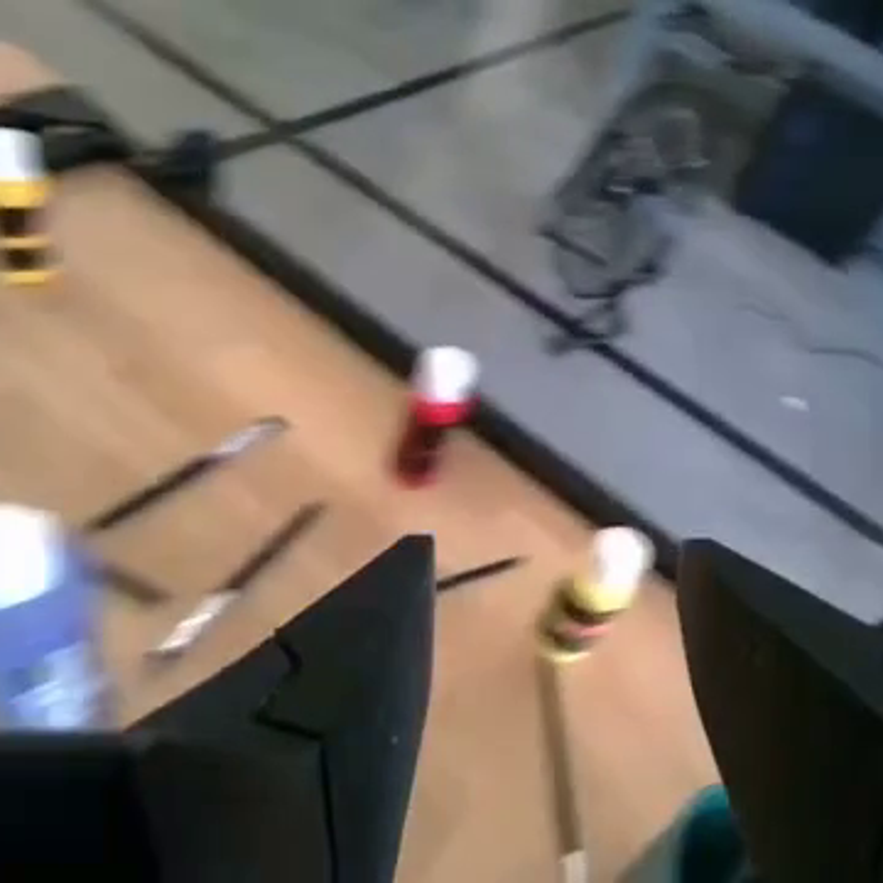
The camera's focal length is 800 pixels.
### The blue bottle located at (18, 592): left or right of the hand?
Left

### Using the camera on the wrist, should the hand be nudged up or down to point right at the blue bottle located at (18, 592)?
Down

### Suppose you drive the end effector forward by 6 centimetres. Would you still come up short of the blue bottle located at (18, 592)?
Yes

